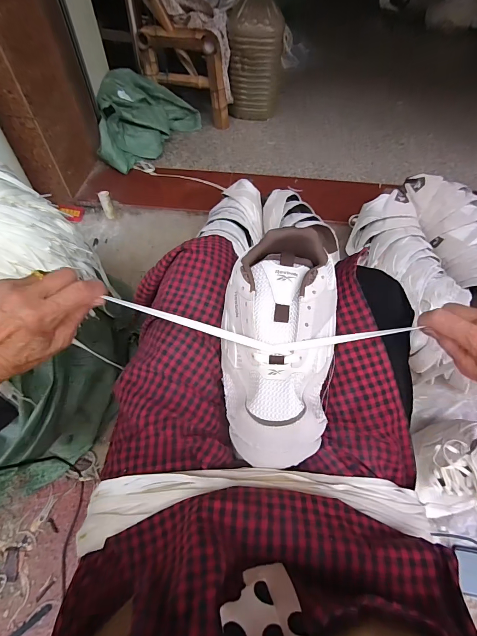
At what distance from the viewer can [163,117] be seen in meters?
1.160

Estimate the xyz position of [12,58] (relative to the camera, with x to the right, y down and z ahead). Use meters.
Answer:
(-0.510, -0.587, 0.732)

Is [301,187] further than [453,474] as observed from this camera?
Yes

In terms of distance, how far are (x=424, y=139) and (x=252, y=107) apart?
66.5 centimetres

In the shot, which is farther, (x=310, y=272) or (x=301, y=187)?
(x=301, y=187)

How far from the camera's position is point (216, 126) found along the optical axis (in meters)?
1.238

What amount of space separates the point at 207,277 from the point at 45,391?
332 millimetres

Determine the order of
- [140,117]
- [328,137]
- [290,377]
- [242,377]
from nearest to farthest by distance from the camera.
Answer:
[290,377]
[242,377]
[140,117]
[328,137]

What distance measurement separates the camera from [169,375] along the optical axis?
1.184 feet

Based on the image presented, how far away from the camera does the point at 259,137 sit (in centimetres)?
123.4

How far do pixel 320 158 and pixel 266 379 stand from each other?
3.500 feet

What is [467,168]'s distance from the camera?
111.2 centimetres

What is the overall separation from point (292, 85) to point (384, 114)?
447mm

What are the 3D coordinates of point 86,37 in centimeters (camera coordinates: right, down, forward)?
(-48.6, -89.4, 103.2)

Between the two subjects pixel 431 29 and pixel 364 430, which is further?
pixel 431 29

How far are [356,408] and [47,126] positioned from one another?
3.360 feet

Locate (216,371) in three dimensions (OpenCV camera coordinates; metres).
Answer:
(-0.026, 0.064, 0.386)

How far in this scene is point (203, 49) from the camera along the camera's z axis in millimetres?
1058

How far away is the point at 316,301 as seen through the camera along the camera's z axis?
0.342 metres

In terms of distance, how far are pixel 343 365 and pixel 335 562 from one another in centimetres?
18.4

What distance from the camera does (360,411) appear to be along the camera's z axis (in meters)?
0.348

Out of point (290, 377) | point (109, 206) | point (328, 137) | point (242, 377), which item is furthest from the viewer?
point (328, 137)

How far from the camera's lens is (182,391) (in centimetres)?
36.4
